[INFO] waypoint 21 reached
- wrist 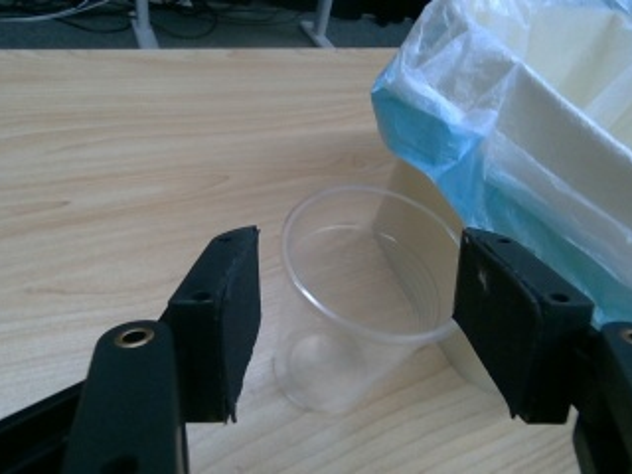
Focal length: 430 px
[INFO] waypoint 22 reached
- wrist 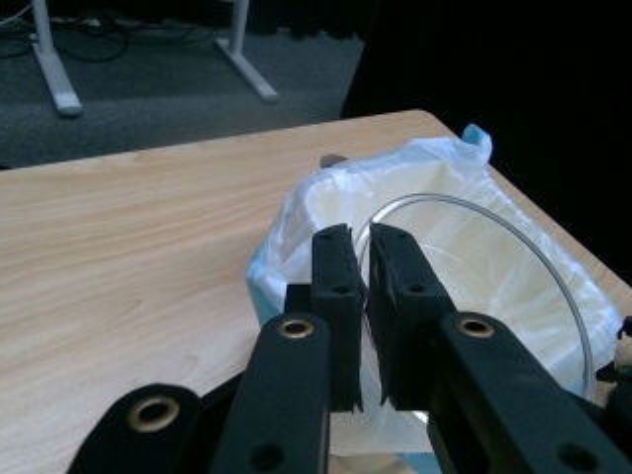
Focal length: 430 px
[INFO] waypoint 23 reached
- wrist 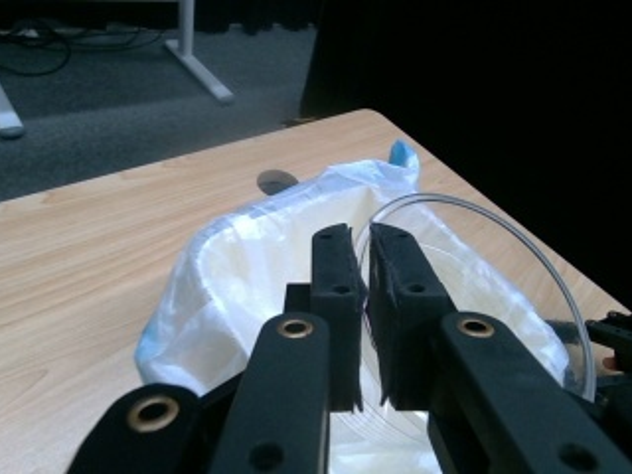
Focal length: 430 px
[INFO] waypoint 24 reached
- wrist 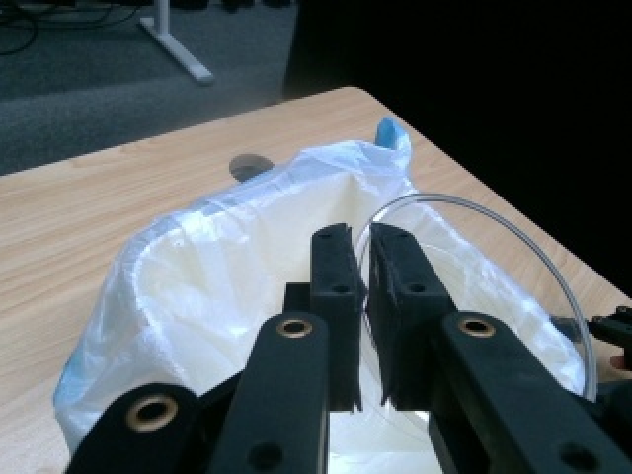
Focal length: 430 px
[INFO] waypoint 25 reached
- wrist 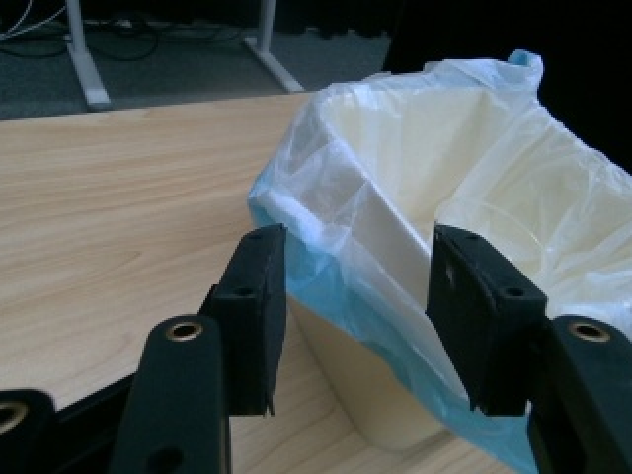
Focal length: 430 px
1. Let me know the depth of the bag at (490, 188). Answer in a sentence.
I'd estimate 29.1 cm.
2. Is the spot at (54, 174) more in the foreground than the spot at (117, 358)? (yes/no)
No.
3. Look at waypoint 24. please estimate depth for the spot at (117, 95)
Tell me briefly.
Maybe 146.6 cm.
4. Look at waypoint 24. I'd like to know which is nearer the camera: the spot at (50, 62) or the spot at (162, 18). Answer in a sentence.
The spot at (50, 62) is closest.
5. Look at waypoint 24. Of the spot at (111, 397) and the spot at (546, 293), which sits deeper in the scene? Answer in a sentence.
That's the spot at (546, 293).
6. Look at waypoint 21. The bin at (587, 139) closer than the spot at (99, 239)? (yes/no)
Yes.
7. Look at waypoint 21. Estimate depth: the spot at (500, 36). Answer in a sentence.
It's roughly 21.6 cm from the lens.
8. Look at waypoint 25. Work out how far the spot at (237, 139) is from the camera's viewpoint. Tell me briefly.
41.6 cm from the camera.
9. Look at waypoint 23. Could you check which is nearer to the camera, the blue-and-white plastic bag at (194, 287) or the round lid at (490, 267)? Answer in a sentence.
That would be the blue-and-white plastic bag.
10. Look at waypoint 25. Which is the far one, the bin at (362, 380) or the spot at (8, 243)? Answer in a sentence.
It's the spot at (8, 243).
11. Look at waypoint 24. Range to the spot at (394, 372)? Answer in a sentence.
It's about 8.2 cm away.
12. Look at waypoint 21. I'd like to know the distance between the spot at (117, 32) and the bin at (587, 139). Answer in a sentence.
It's about 183.7 cm.
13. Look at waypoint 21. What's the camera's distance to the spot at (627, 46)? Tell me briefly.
Somewhere near 24.9 cm.
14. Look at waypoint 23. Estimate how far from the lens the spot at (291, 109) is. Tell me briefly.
182.7 cm or so.
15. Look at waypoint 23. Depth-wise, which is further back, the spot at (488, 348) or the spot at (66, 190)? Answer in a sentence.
The more distant is the spot at (66, 190).
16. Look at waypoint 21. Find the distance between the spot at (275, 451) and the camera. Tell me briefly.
Around 19.0 cm.
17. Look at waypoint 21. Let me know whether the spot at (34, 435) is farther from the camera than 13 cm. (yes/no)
No.
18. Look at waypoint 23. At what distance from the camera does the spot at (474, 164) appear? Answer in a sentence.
The camera is 104.7 cm from the spot at (474, 164).
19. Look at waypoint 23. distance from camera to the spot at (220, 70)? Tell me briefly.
Close to 189.0 cm.
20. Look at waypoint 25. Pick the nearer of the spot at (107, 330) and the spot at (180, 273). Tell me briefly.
Going with the spot at (107, 330).
